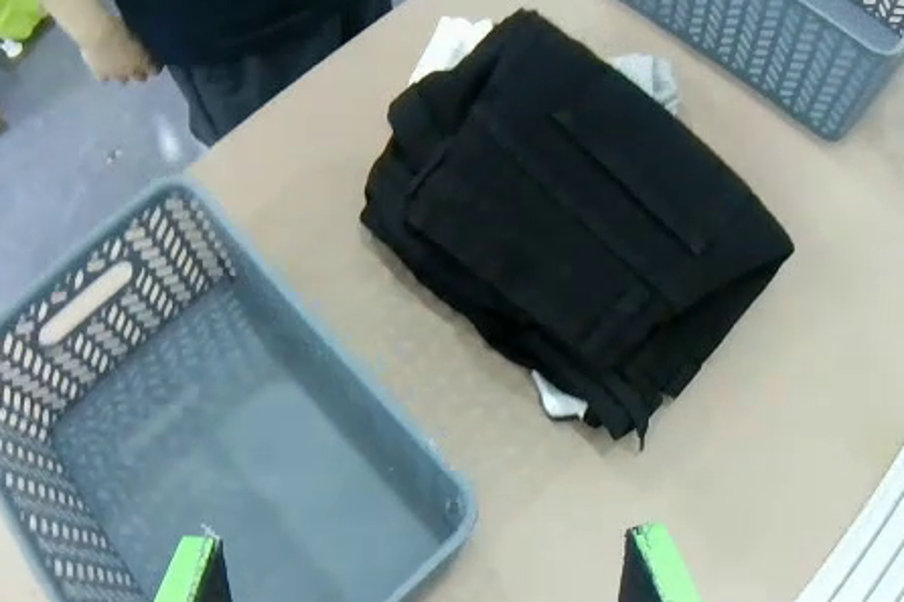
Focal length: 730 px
If a marble started at the grey garment at (228, 90) and rolled straight toward the right edge of the photo, would it cross the photo's centre line?
yes
Is the right half of the image free of the grey garment at (228, 90)?
yes
